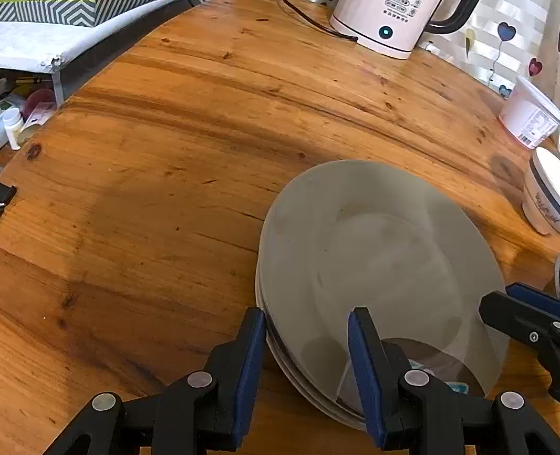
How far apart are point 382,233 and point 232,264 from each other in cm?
8.1

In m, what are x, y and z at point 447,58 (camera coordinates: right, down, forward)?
(0.340, -0.357, 0.539)

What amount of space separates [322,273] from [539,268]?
0.827ft

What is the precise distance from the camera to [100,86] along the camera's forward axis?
0.717 feet

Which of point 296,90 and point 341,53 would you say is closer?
point 296,90

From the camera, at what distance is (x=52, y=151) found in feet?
0.569

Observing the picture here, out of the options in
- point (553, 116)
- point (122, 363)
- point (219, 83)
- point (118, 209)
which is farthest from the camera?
point (553, 116)

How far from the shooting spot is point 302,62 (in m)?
0.318

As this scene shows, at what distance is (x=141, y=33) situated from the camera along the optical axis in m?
0.388

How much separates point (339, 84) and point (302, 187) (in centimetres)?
20.7

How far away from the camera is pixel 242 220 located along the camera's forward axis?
182 millimetres

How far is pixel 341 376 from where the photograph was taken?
113 millimetres

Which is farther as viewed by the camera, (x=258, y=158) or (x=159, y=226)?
(x=258, y=158)

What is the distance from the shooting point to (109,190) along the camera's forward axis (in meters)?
0.169

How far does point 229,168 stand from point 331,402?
0.487 feet

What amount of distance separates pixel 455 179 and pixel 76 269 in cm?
30.5

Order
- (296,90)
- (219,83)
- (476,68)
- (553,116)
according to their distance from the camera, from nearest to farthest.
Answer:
(219,83) → (296,90) → (553,116) → (476,68)

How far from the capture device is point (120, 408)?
0.064m

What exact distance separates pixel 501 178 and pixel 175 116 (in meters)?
0.344

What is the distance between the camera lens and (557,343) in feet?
0.303

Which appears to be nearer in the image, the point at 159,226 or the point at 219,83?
the point at 159,226

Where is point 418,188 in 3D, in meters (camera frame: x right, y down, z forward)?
(0.085, -0.025, 0.185)

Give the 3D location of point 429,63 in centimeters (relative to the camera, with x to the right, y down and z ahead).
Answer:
(26.3, -29.7, 48.1)
